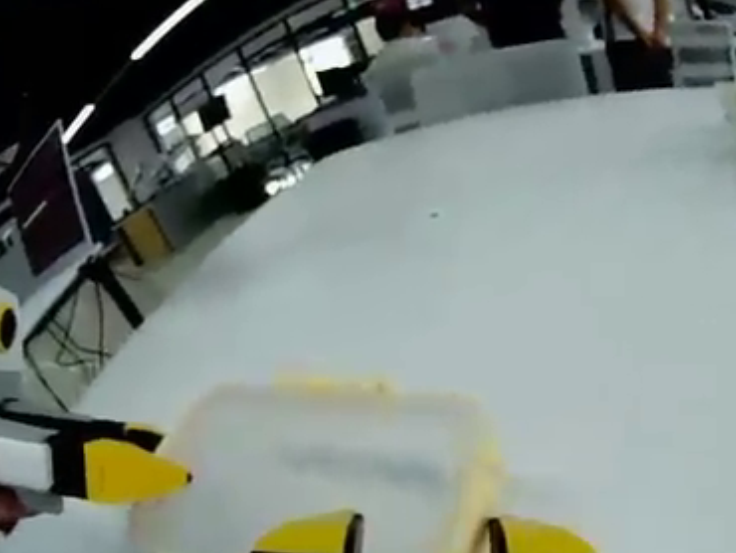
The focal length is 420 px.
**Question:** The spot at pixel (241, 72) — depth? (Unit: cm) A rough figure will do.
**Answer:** 494 centimetres

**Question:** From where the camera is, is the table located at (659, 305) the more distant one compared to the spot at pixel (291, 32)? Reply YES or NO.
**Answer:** NO

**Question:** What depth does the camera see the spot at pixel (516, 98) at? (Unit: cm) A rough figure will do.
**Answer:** 95 centimetres

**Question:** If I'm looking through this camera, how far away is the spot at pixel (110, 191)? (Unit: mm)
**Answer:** 4761 millimetres

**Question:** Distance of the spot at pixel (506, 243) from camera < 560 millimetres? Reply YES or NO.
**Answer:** YES

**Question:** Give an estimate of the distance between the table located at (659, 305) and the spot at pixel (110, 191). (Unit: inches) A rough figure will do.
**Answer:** 233 inches

